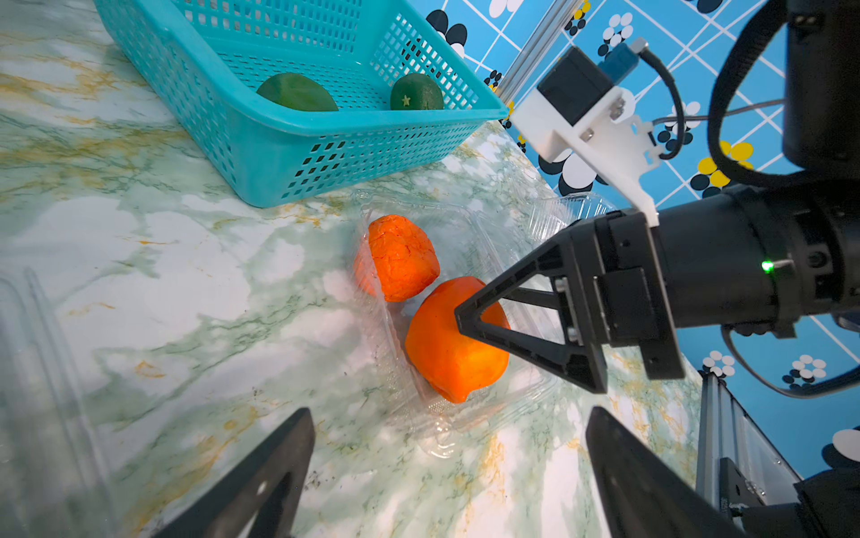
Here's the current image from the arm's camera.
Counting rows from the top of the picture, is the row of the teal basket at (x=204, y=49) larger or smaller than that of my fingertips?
The row number is smaller for the teal basket at (x=204, y=49).
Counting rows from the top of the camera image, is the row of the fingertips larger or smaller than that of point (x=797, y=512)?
The row number is smaller for the fingertips.
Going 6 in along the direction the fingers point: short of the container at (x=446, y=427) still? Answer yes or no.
no
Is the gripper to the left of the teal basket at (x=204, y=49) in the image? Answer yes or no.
no
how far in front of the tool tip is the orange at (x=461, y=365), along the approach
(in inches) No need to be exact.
Close to 3 in.
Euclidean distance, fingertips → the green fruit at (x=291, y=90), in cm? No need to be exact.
Close to 24 cm.
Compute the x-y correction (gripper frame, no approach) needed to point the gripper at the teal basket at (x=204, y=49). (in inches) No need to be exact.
Move the gripper 5 in left and 4 in up.
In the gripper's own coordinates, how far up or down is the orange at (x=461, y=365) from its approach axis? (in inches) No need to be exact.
In the gripper frame, the vertical correction needed to align with the orange at (x=461, y=365) is 2 in down.
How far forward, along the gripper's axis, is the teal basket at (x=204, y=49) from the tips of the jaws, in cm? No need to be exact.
About 11 cm, forward only.
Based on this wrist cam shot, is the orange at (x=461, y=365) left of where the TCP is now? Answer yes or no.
no
